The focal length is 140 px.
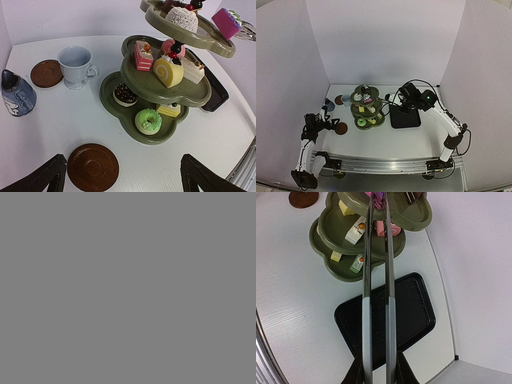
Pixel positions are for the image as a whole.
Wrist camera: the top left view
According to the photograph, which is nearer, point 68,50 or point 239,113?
point 68,50

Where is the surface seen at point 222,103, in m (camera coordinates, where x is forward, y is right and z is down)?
(0.474, 0.417, 0.039)

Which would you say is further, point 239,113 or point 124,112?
point 239,113

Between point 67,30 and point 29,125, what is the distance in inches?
16.19

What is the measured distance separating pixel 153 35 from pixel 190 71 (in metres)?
0.504

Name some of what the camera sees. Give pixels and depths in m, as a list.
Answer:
- stand (158, 91): 0.241 m
- pink cake (227, 22): 0.158 m

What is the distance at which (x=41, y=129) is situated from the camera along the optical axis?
0.273m

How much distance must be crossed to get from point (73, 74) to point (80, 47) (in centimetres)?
7.9

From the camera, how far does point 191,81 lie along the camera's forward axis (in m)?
0.288

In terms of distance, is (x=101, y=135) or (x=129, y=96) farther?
(x=129, y=96)

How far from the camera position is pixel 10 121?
0.255 metres

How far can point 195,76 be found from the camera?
0.276m

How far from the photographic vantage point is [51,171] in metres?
0.071

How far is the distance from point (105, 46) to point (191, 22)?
40.0 cm

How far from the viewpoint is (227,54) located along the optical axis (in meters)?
0.166

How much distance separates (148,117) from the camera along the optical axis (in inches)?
13.19

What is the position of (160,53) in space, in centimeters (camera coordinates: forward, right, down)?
(33.7, 9.5, -10.7)

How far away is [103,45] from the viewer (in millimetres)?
513
